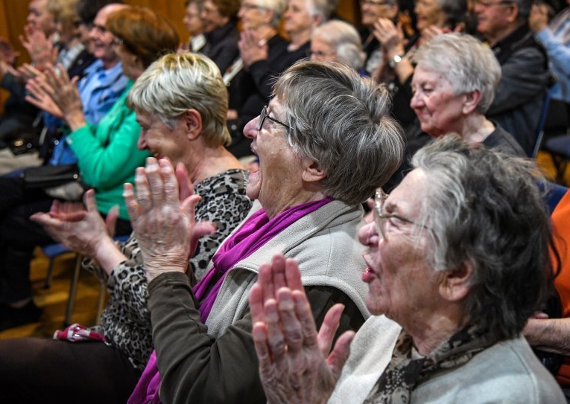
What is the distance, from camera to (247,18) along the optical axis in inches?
202

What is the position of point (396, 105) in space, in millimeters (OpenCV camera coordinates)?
(554, -480, 3510)

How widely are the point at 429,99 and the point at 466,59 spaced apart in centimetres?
19

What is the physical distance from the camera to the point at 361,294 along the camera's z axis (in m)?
1.49

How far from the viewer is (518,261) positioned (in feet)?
3.74

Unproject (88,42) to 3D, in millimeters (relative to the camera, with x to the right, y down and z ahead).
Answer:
(-1213, -983, 4358)

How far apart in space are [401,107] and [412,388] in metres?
2.45

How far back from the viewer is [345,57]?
391 centimetres

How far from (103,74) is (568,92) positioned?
3025mm

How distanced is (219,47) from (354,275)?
3.76m

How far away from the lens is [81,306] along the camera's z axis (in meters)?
3.76

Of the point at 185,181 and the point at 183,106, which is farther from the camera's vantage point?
the point at 183,106

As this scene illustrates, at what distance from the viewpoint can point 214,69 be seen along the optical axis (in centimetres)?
224

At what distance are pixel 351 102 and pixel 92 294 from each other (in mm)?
2772

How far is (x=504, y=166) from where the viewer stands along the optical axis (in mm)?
1182

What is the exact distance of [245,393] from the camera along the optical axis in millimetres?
1356

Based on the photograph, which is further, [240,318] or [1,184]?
[1,184]

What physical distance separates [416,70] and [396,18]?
287 cm

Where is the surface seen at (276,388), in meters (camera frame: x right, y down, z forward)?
(-0.01, 0.30, 1.15)

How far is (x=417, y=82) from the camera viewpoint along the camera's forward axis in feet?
8.54

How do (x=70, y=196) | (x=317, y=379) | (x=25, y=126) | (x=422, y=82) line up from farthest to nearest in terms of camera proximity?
(x=25, y=126) > (x=70, y=196) > (x=422, y=82) > (x=317, y=379)

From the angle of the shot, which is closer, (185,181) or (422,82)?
(185,181)

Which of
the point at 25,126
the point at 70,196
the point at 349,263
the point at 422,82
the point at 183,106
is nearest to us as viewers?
the point at 349,263
